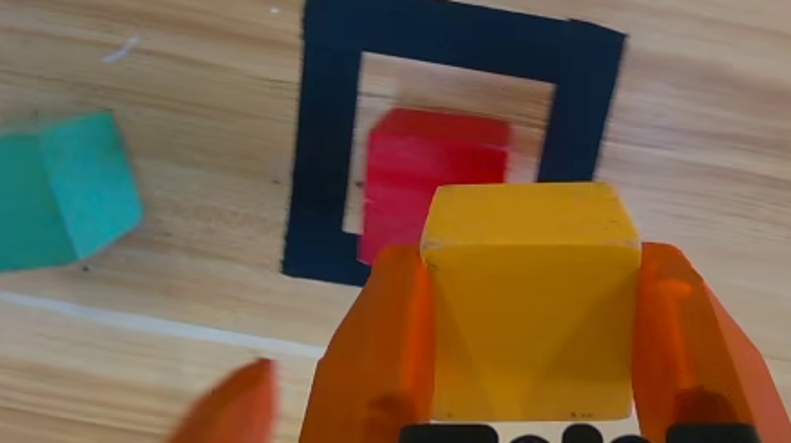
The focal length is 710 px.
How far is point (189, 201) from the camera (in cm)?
24.6
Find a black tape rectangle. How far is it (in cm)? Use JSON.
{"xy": [323, 125], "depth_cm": 23.6}
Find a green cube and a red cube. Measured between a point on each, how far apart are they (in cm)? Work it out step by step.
Green cube: at (28, 192), depth ≈ 20.3 cm
Red cube: at (435, 167), depth ≈ 20.6 cm
Offset across the image ≈ 11.8 cm
Depth offset = 20.6 − 20.3 = 0.3 cm
Straight-line distance = √(offset across the image² + depth offset²) = √(11.8² + 0.3²) = 11.8 cm
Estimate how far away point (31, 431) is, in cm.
27.9
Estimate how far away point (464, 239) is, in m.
0.133
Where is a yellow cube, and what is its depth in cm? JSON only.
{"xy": [527, 295], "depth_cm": 13.6}
